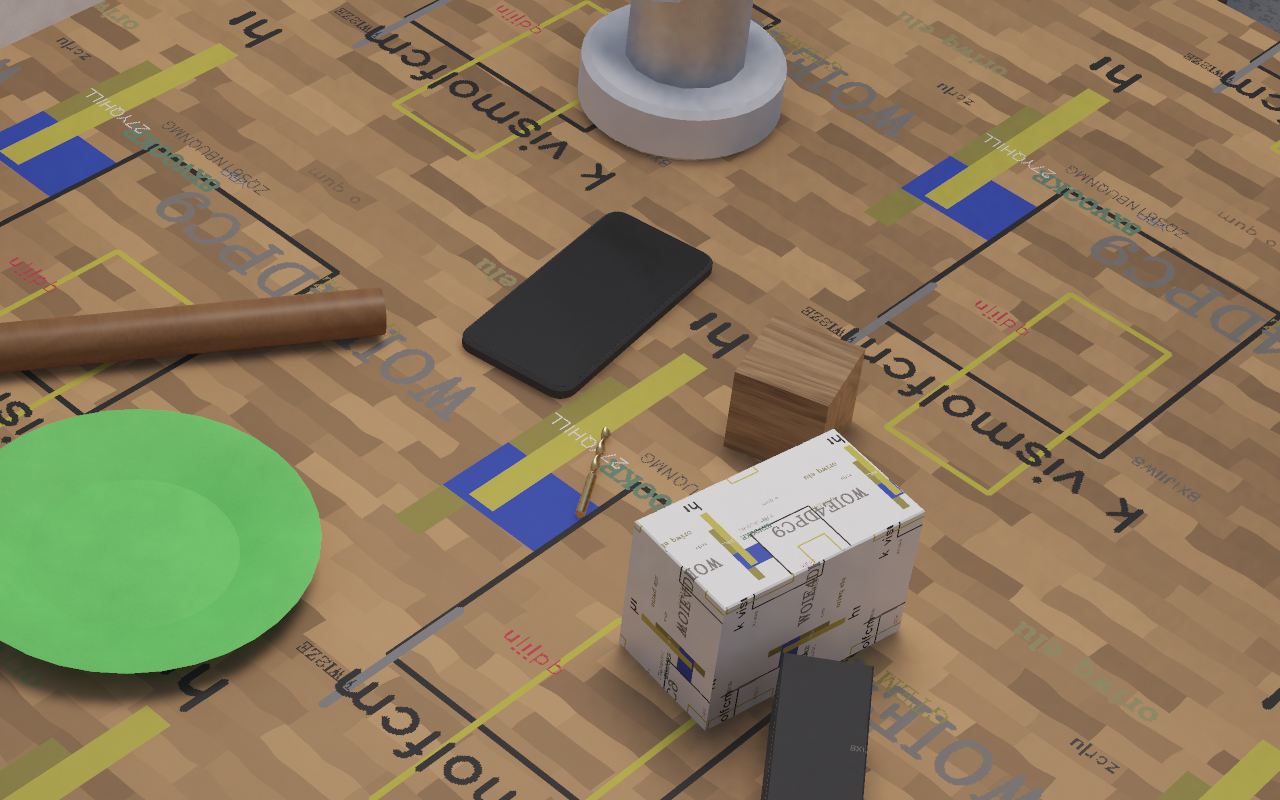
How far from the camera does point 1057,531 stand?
4.764 feet

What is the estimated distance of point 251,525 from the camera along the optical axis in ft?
4.57

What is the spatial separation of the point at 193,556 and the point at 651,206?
371 mm

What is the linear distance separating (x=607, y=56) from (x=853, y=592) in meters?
0.44

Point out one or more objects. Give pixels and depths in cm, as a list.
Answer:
- plate (148, 540): 138.2 cm
- cube (791, 389): 143.6 cm

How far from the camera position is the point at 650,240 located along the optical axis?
1.58 meters

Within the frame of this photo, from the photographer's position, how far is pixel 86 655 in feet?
4.30

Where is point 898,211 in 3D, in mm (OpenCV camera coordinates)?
(145, -106, 1635)

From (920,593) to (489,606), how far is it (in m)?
0.21

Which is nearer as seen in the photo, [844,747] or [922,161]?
[844,747]

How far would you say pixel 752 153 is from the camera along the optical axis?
1663mm

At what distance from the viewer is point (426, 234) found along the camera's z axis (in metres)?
1.58

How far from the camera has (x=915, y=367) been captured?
153.6 cm

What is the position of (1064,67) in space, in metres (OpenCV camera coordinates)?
(0.256, -0.201, 1.757)

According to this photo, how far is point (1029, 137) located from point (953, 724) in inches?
18.56

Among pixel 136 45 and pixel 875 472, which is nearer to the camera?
pixel 875 472

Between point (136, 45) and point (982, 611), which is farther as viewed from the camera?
point (136, 45)

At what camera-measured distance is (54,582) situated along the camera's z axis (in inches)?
53.39
